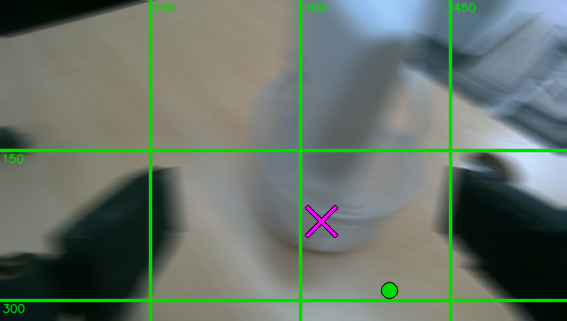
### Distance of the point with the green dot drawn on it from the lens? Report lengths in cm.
23.2 centimetres.

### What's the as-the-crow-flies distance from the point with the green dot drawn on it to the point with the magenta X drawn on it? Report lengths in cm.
10.6 centimetres.

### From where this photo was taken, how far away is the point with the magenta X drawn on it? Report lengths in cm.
17.9 centimetres.

